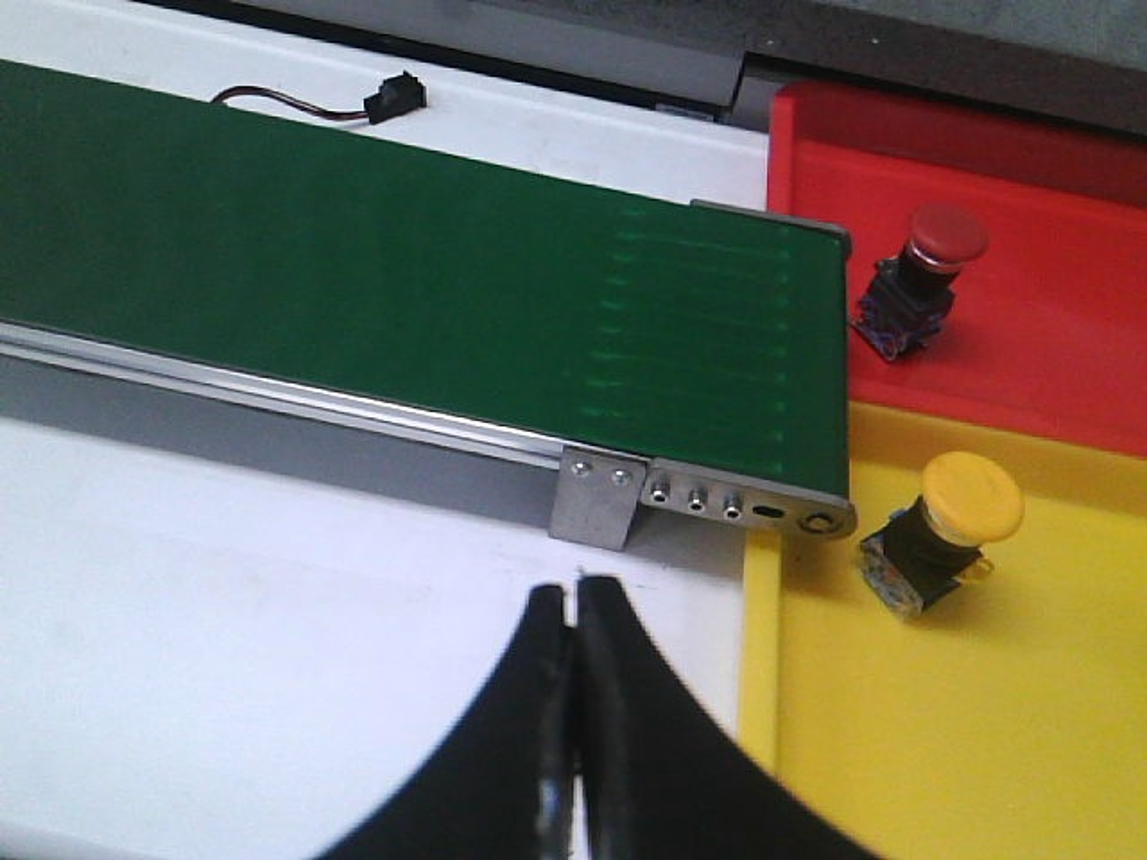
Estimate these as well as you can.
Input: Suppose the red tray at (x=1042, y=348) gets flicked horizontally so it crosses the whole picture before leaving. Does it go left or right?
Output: left
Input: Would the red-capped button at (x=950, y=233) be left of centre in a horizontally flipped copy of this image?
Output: yes
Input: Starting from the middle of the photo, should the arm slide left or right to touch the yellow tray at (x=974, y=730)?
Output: right
